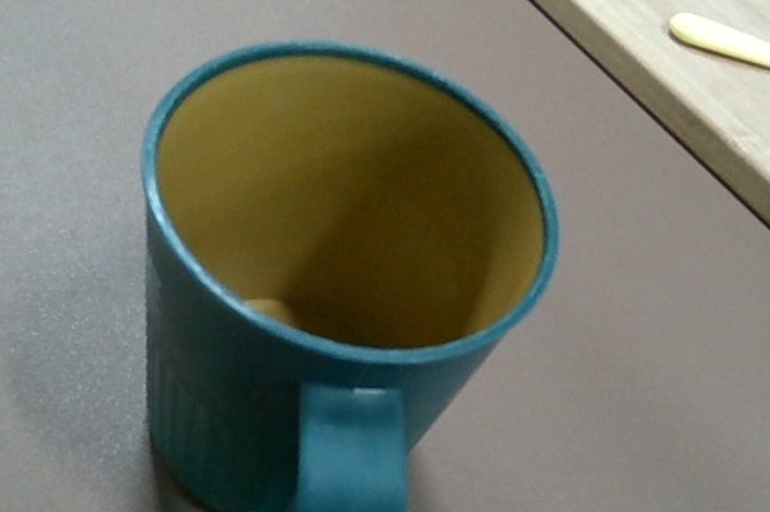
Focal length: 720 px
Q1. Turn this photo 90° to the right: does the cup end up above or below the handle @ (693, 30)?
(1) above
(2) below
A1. 1

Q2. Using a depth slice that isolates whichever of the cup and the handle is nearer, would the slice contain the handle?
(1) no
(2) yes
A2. 1

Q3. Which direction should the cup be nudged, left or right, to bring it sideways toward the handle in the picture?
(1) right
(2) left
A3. 1

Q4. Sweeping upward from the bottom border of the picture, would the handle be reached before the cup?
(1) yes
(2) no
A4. 2

